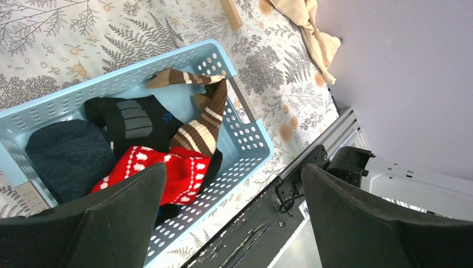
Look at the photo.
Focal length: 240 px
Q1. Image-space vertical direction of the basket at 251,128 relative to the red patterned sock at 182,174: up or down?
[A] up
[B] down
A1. [A]

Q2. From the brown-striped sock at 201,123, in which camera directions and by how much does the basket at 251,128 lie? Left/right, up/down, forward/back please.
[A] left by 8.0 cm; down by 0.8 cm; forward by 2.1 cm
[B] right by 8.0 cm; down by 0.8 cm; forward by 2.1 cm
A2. [B]

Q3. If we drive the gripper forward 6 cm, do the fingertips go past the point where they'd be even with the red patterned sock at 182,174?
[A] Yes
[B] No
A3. [B]

